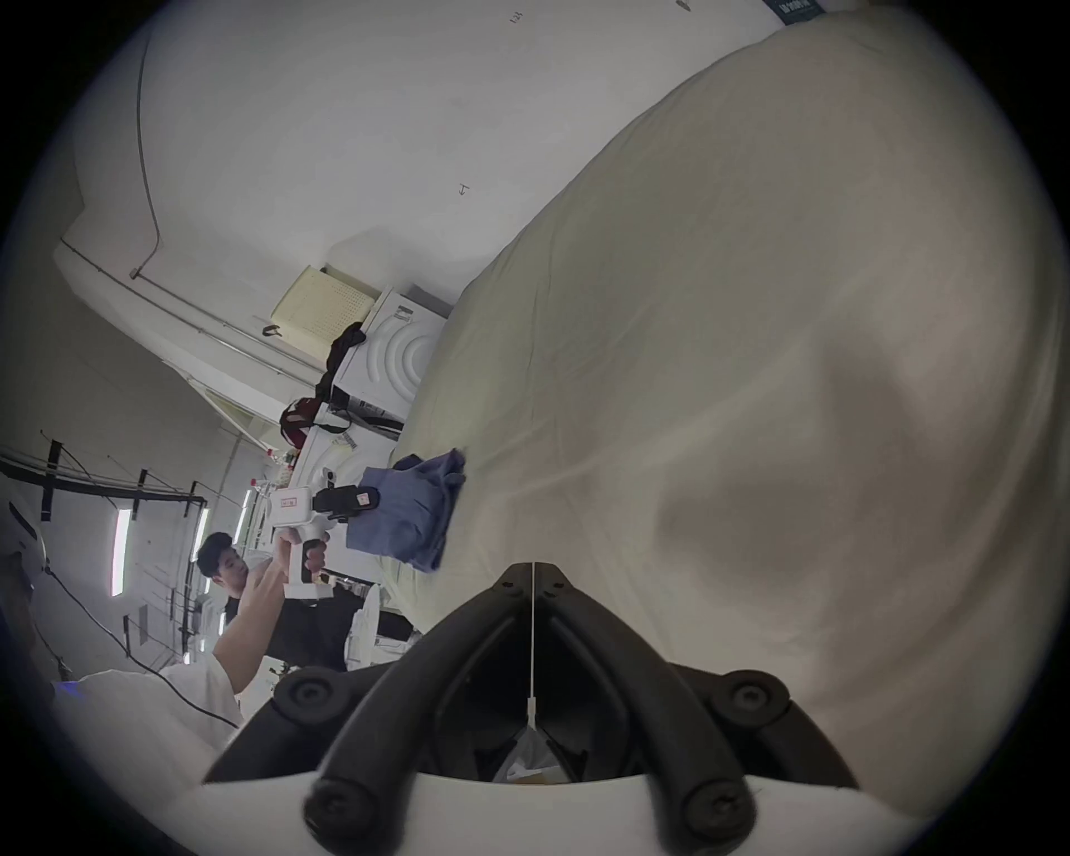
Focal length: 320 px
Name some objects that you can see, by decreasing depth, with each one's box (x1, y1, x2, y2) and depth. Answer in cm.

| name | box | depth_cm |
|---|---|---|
| white washing machine | [334, 290, 446, 421] | 121.2 |
| black cloth | [315, 322, 366, 402] | 115.2 |
| white washing machine | [290, 404, 395, 583] | 105.7 |
| dark red bag | [280, 397, 349, 451] | 96.8 |
| blue cloth | [346, 449, 465, 572] | 41.6 |

